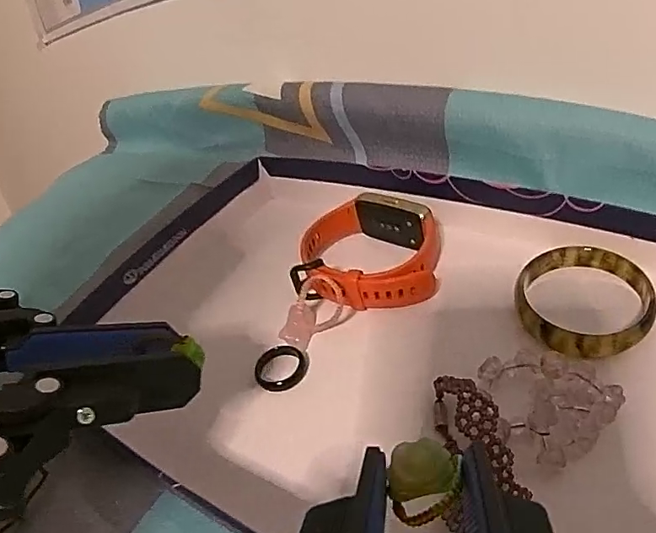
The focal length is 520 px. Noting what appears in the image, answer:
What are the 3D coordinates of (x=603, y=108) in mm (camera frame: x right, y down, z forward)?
(153, -97, 258)

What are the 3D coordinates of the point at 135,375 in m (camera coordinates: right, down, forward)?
(-0.058, 0.030, 0.144)

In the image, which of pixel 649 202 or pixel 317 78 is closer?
pixel 649 202

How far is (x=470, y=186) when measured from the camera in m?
0.244

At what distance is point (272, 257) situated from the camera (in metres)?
0.276

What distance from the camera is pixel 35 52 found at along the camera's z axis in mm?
655

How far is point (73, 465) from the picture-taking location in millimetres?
199

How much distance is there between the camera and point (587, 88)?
259 mm

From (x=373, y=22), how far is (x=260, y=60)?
116 mm

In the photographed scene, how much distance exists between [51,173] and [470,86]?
826 mm

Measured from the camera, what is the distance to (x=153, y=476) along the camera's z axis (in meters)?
0.185

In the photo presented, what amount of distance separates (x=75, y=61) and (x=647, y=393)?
710mm

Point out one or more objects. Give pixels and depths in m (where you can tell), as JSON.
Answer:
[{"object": "orange watch", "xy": [383, 257]}, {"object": "black ring", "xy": [280, 366]}, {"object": "amber bangle", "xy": [586, 299]}, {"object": "dark red beaded bracelet", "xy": [478, 418]}, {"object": "pink charm", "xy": [303, 326], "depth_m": 0.223}, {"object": "clear bead bracelet", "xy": [551, 411]}]

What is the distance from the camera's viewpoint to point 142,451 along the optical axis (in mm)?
195

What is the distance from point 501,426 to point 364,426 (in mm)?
50

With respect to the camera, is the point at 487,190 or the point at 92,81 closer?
the point at 487,190

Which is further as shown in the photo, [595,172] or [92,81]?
[92,81]

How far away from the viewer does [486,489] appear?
9.2 cm
